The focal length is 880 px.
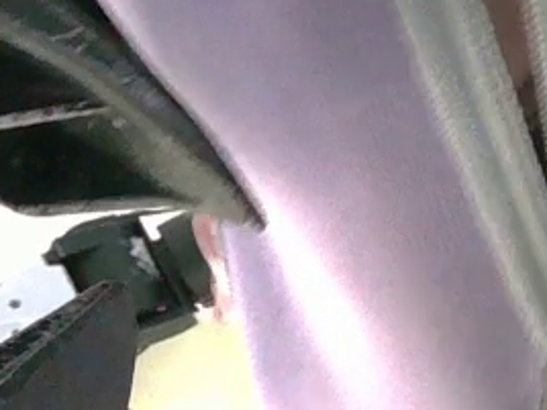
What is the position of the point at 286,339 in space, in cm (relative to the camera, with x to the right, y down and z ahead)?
(0.3, 2.2, 14.7)

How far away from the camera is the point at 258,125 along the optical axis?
118mm

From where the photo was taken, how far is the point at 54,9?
0.126m

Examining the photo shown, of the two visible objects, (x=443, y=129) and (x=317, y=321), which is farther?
(x=317, y=321)

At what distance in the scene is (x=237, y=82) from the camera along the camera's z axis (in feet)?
0.375

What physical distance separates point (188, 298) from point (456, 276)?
47.7 cm

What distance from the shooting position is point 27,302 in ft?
1.810

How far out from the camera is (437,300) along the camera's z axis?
129 mm

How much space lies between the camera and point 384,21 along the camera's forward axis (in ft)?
0.351

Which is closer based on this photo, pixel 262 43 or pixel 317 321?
pixel 262 43

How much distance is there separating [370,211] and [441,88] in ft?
0.068

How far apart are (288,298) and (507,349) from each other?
0.115ft

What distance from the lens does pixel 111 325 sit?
5.31 inches

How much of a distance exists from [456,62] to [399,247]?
0.029 metres

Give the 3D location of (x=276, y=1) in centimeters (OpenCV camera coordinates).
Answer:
(0.1, -2.5, 10.7)

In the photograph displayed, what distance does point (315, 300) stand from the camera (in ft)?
0.448

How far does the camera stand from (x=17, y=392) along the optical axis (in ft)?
0.322

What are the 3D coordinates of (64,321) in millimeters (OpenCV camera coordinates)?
(-28, 16, 122)
